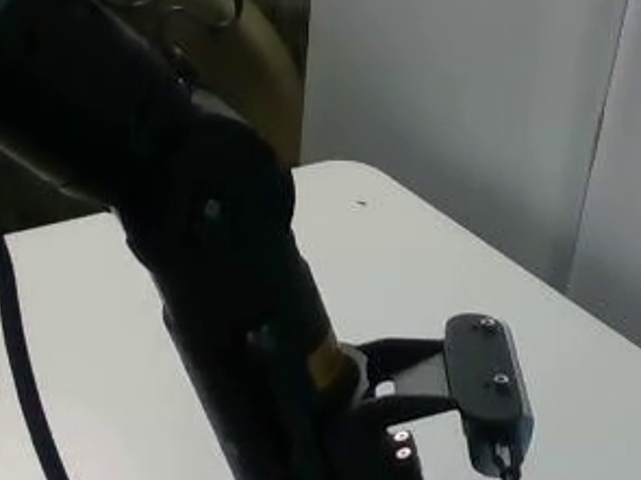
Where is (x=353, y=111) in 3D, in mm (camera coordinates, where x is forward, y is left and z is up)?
(1315, -32, 125)

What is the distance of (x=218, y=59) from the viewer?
216.8 centimetres

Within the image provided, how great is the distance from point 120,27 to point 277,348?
118 millimetres

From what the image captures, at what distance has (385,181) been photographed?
1.192 meters

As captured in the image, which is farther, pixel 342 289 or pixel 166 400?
pixel 342 289

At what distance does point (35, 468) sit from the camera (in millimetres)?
798

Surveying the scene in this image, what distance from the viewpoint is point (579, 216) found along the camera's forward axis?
3.548ft

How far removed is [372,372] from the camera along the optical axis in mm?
517

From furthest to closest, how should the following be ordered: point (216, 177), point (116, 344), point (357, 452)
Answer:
point (116, 344) > point (357, 452) > point (216, 177)

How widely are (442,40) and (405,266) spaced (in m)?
0.230

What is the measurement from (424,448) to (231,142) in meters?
0.460

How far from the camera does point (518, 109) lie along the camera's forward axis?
3.666 feet

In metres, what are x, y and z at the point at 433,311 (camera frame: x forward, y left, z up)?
(1.002, -0.086, -0.054)

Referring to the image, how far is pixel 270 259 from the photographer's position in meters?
0.445

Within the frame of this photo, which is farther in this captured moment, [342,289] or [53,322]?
[342,289]

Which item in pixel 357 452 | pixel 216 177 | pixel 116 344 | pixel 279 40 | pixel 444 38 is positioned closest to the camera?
pixel 216 177

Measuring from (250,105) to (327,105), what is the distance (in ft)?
2.603

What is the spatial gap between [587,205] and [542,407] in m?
0.228

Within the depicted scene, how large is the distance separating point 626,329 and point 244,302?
2.213ft

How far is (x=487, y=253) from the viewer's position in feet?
3.588

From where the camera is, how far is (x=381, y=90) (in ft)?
4.160

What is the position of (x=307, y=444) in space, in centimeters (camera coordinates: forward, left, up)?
(47.4, 0.5, -7.4)

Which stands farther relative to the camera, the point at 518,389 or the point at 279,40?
the point at 279,40
